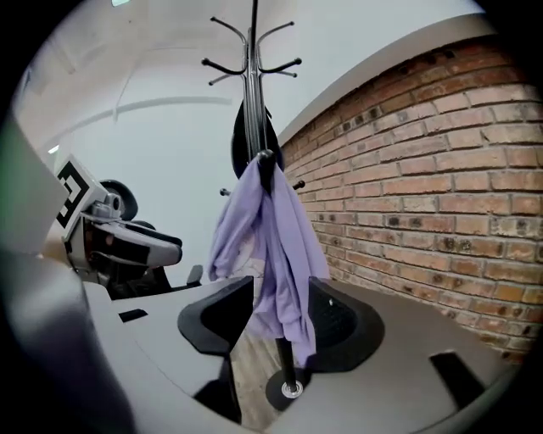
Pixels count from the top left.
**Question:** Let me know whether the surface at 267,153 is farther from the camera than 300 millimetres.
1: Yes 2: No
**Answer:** 2

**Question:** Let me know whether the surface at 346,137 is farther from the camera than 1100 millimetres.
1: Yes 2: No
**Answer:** 2

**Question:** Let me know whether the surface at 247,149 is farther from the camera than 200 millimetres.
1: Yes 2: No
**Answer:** 1

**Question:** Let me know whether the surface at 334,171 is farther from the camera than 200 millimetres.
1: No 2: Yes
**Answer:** 2

